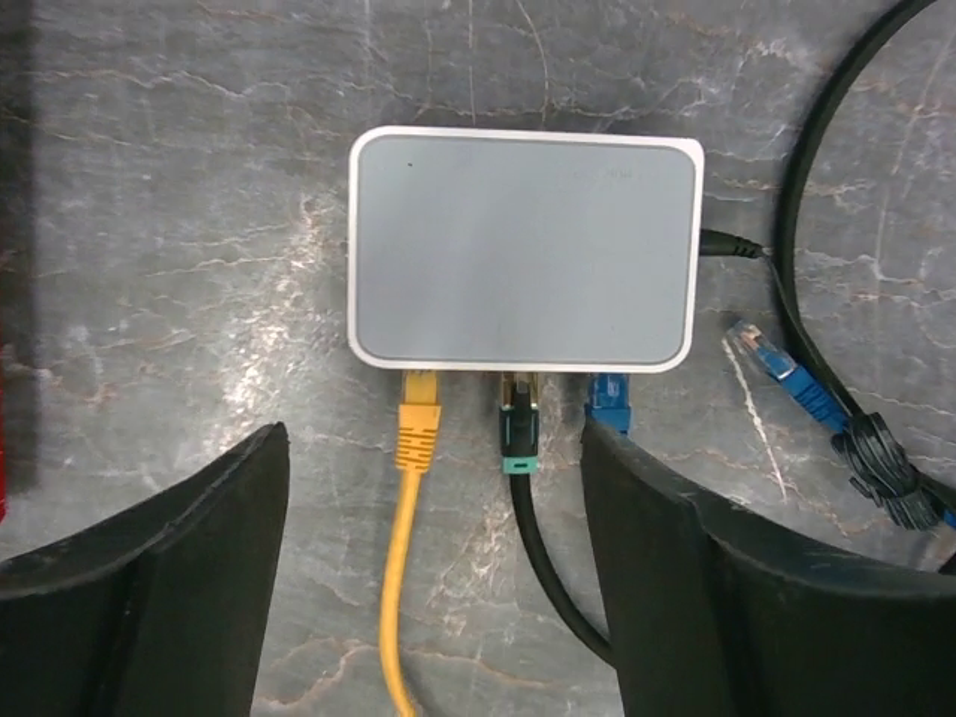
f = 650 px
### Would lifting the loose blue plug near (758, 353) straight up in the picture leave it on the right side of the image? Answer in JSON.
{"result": "yes"}

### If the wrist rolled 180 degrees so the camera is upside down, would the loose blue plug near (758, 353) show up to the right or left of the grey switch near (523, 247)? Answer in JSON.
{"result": "left"}

